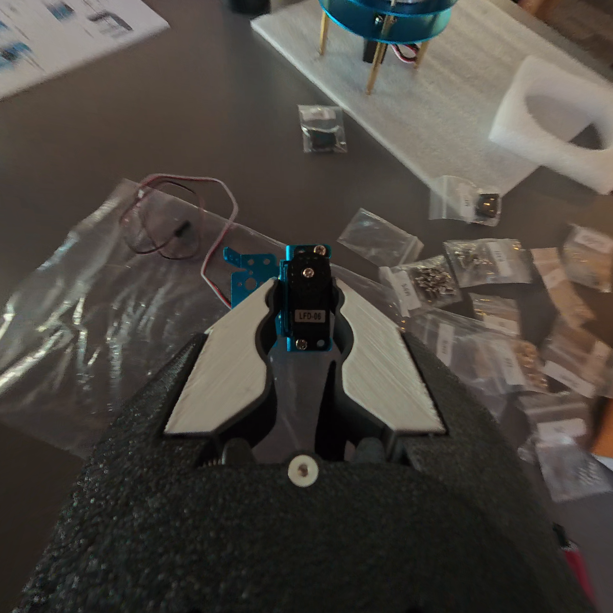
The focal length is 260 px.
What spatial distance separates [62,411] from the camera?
152 mm

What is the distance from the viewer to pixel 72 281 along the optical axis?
177 millimetres

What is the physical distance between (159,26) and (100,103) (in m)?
0.120

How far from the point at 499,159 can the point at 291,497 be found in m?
0.316

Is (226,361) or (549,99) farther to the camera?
(549,99)

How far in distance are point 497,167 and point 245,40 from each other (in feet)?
0.944

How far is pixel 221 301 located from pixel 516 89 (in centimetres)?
34.1

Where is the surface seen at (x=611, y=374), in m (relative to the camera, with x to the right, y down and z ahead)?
(0.213, 0.047, 0.179)

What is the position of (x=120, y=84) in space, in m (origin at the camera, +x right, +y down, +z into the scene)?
(-0.172, -0.205, 0.238)

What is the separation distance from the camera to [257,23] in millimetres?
274

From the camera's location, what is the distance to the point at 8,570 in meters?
0.128

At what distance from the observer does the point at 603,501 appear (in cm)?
15.9

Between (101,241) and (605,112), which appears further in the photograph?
(605,112)

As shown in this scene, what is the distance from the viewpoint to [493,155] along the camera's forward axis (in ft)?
0.790

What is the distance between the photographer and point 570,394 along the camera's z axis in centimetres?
17.3

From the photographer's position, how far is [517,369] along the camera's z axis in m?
0.163

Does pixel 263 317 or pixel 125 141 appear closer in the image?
pixel 263 317

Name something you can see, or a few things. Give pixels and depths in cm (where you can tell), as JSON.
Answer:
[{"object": "blue bracket", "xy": [285, 305], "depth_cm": 13.6}, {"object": "clear plastic bag", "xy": [83, 315]}, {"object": "desk", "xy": [166, 132], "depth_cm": 22.5}]
